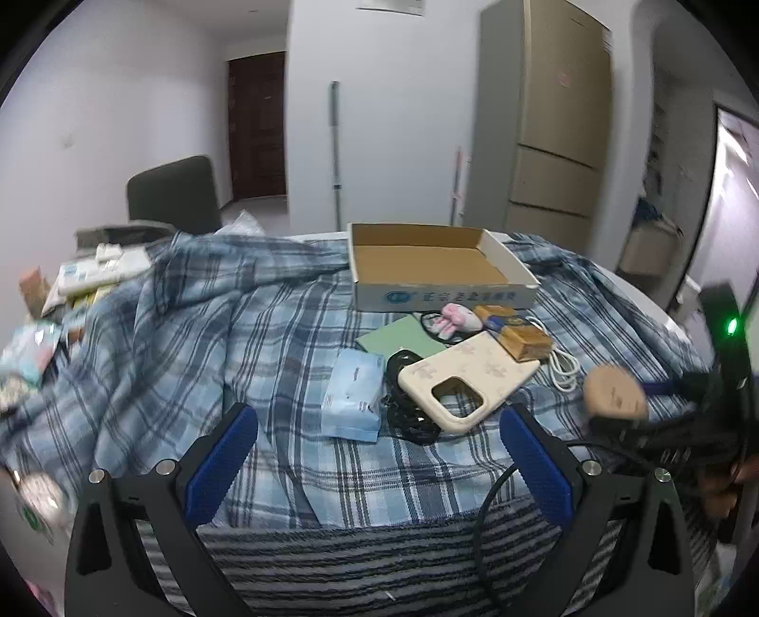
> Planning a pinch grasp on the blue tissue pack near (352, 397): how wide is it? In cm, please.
Around 4.0 centimeters across.
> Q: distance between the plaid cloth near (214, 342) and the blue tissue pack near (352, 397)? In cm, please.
It comes to 15.0 centimeters.
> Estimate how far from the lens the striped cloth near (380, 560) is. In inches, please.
The depth is 4.2 inches.
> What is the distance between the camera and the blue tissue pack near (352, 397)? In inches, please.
I'd say 7.8 inches.
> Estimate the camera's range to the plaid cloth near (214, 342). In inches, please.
I'd estimate 9.7 inches.
